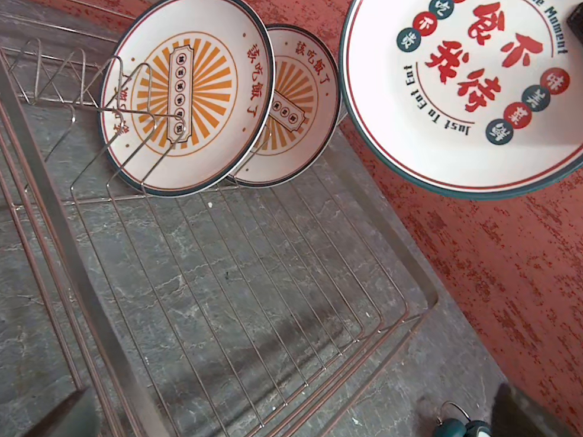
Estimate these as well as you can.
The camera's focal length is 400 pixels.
To grab the lettered plate at 468,74, should the gripper move toward the left or right side of the image?
=> right
Want the sunburst plate at 185,92 farther from the image centre? Push it from which side, left or right?
=> right
